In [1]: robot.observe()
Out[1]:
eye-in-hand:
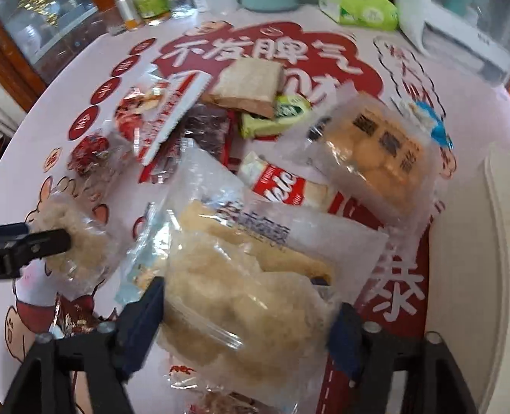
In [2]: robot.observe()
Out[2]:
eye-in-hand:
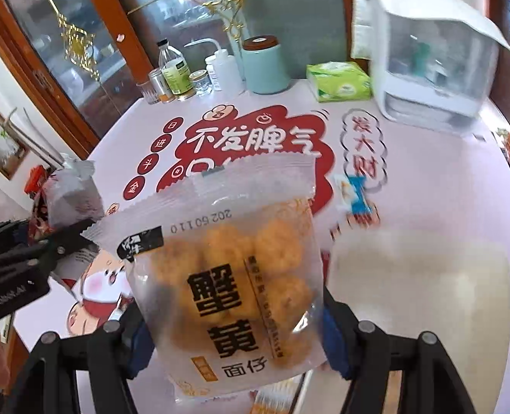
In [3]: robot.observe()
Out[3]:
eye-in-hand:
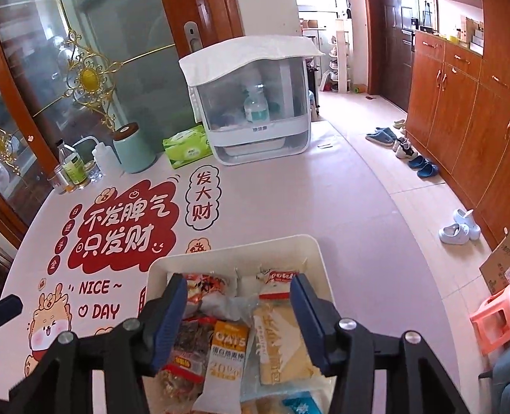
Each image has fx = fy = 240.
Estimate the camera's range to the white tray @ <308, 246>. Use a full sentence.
The white tray @ <308, 246> has a depth from the camera of 32.1 cm.

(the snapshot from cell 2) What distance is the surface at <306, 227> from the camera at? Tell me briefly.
The surface at <306, 227> sits 9.1 cm from the camera.

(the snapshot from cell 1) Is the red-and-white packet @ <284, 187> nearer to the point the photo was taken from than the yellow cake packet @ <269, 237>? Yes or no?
no

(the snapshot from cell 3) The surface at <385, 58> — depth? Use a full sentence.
The surface at <385, 58> lies at roughly 219.5 cm from the camera.

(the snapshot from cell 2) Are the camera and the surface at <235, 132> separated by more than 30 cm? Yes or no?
yes

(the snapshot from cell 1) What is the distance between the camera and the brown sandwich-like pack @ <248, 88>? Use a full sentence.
The image puts the brown sandwich-like pack @ <248, 88> at a depth of 19.0 cm.

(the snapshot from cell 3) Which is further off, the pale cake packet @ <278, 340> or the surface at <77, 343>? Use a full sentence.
In terms of distance to the camera, between the pale cake packet @ <278, 340> and the surface at <77, 343> the larger belongs to the pale cake packet @ <278, 340>.

